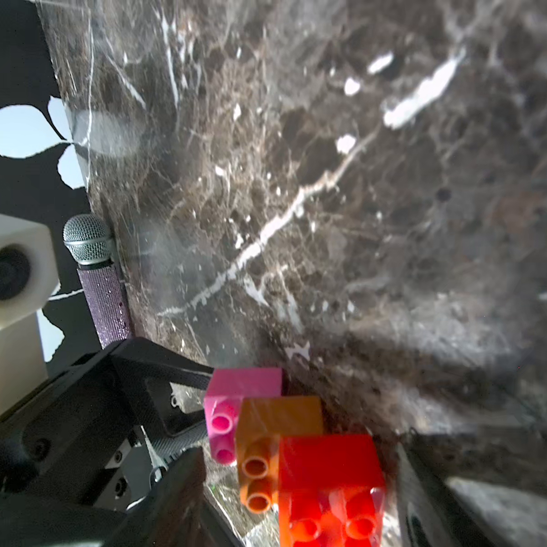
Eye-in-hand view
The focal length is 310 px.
How much farther forward along the gripper's pointing direction is the lego located at (x=282, y=416) than the fingertips? [inches] Roughly 0.7 inches.
